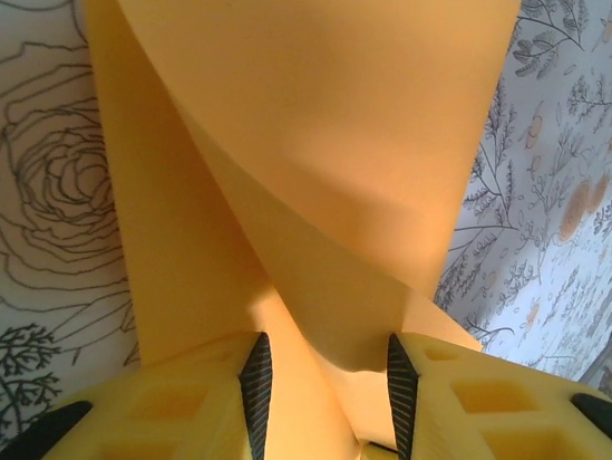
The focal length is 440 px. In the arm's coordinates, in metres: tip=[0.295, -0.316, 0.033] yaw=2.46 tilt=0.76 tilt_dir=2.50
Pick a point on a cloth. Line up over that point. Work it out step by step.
Cloth: pixel (28, 203)
Where the gripper would land: (320, 343)
Gap right in the image: about -0.042 m
Gap up in the image: about 0.044 m
Image right, in the arm's axes = (cos(yaw), sin(yaw)) = (cos(2.46), sin(2.46)) = (-0.777, 0.630)
Image up, in the arm's axes = (-sin(yaw), cos(yaw)) = (-0.630, -0.777)
Move = gap right * image right + gap up * image up = -0.042 * (-0.777, 0.630) + 0.044 * (-0.630, -0.777) = (0.005, -0.061) m
Goal = tip + move = (0.295, -0.316) + (0.005, -0.061) = (0.300, -0.377) m
Distance to move = sqrt(0.005^2 + (-0.061)^2) = 0.061 m
Lined up already (within 0.02 m)? 0.061 >= 0.02, so no
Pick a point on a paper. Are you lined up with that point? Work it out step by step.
Paper: pixel (298, 147)
Where the gripper would land: (320, 343)
Gap right in the image: about 0.003 m
Gap up in the image: about 0.042 m
Image right, in the arm's axes = (cos(yaw), sin(yaw)) = (cos(2.46), sin(2.46)) = (-0.777, 0.630)
Image up, in the arm's axes = (-sin(yaw), cos(yaw)) = (-0.630, -0.777)
Move = gap right * image right + gap up * image up = 0.003 * (-0.777, 0.630) + 0.042 * (-0.630, -0.777) = (-0.029, -0.031) m
Goal = tip + move = (0.295, -0.316) + (-0.029, -0.031) = (0.266, -0.347) m
Distance to move = sqrt((-0.029)^2 + (-0.031)^2) = 0.042 m
Lined up (within 0.02 m)? 0.042 >= 0.02, so no
